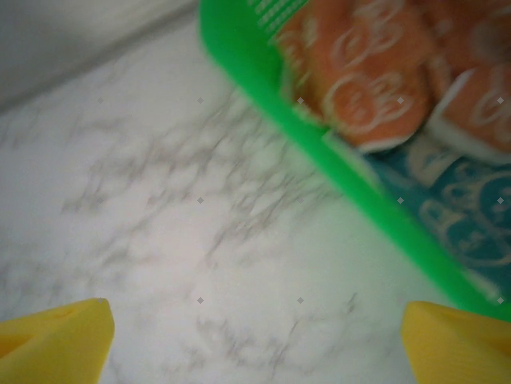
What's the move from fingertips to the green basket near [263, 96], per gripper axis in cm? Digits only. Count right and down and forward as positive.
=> 0.4, -4.3, 15.5
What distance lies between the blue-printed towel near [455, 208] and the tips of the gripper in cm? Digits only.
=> 21.6
